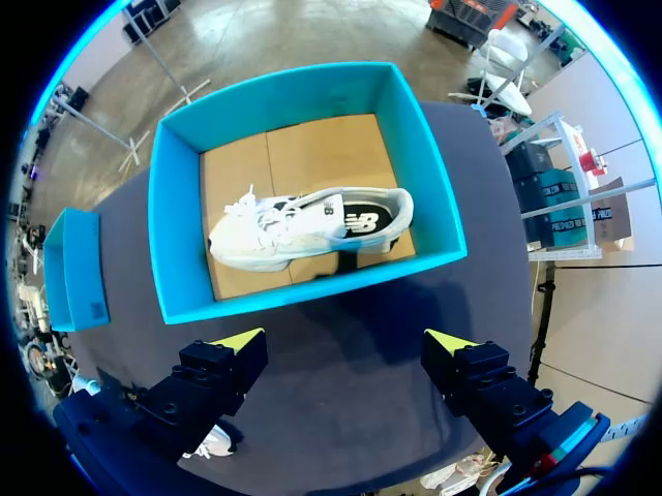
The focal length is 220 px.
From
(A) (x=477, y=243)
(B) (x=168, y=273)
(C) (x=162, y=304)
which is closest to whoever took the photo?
(C) (x=162, y=304)

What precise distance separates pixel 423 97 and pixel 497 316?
159.6cm

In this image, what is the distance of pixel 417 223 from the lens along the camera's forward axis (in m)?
0.33

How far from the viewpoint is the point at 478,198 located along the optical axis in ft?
1.25

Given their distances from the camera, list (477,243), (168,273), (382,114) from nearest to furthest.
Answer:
(168,273), (382,114), (477,243)

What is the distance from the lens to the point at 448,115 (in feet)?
1.27

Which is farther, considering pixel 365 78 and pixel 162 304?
pixel 365 78

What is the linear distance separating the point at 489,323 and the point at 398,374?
22.3 centimetres

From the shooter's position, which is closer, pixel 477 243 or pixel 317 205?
pixel 317 205

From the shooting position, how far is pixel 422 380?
1.166 ft

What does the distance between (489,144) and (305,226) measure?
19.19 inches

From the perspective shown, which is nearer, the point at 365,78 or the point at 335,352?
the point at 365,78

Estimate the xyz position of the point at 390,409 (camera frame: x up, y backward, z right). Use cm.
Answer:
(-31.0, -34.7, 9.0)

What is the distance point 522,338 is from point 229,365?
61.2 centimetres

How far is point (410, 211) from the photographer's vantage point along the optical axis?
24.1 cm

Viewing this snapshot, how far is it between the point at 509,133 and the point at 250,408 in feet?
6.16

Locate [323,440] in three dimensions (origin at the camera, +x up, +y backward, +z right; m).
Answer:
(-0.393, -0.332, -0.046)

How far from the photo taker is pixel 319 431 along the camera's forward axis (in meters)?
0.33

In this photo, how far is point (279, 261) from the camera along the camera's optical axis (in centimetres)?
28.2

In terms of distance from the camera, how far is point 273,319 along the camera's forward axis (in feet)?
1.10

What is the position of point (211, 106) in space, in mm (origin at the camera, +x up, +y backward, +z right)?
(218, -221, -198)

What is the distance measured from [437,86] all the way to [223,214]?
1873mm

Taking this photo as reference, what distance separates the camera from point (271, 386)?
1.083 feet
